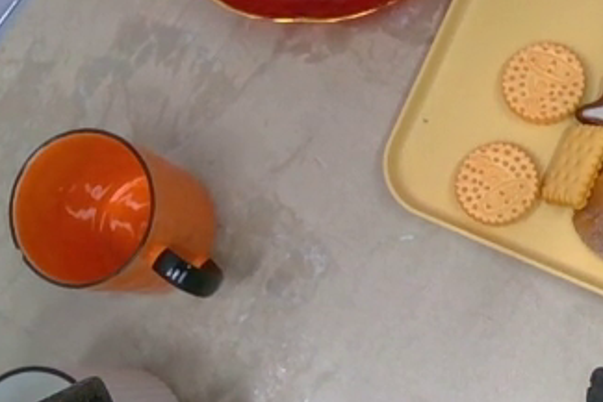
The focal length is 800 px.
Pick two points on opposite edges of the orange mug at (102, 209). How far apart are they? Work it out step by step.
Physical size ≈ 11.1 cm
Opposite edges: (9, 204), (213, 216)
Apparent size = √((213 - 9)² + (216 - 204)²) = 204 px
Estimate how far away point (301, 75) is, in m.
0.50
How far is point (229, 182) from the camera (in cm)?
50.5
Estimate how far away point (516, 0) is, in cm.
47.8
